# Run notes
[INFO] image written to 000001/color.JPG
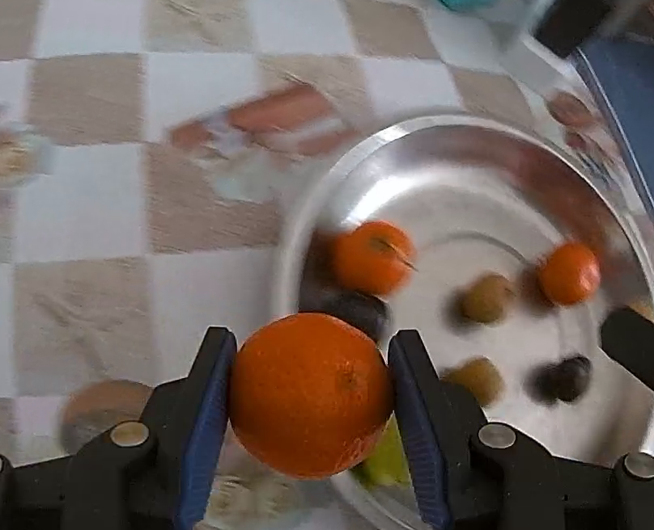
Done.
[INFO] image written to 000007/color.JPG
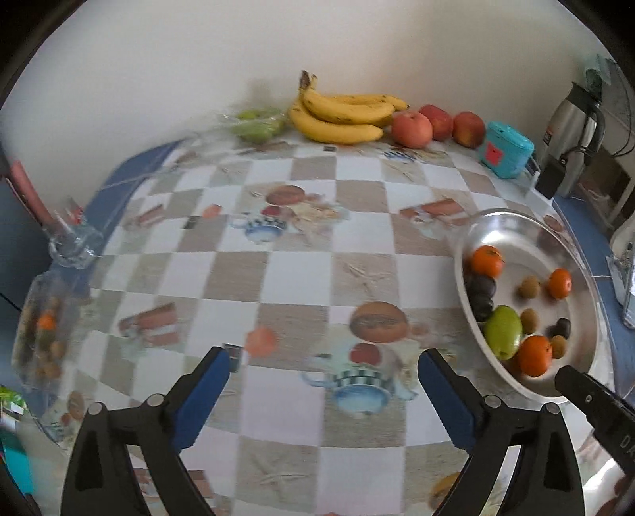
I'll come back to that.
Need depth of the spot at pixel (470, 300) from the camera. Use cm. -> 19.0
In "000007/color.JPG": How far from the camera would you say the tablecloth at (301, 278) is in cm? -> 23.8
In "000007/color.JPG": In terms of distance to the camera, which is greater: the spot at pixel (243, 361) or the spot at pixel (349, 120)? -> spot at pixel (349, 120)
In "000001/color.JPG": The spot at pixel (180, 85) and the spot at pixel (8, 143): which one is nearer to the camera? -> spot at pixel (8, 143)
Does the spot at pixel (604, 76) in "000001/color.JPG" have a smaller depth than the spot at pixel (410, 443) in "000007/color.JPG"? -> No
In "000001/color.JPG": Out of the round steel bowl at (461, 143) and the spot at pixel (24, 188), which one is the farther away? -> round steel bowl at (461, 143)
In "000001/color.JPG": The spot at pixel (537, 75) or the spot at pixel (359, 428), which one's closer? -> spot at pixel (359, 428)
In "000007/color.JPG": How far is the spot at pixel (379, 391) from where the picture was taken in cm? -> 17.6
